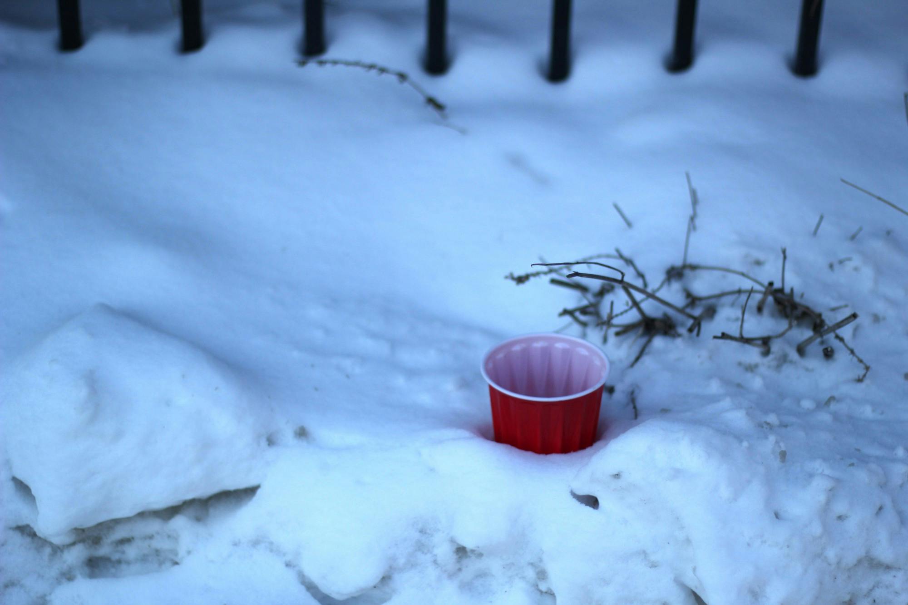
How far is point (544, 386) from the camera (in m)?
1.779
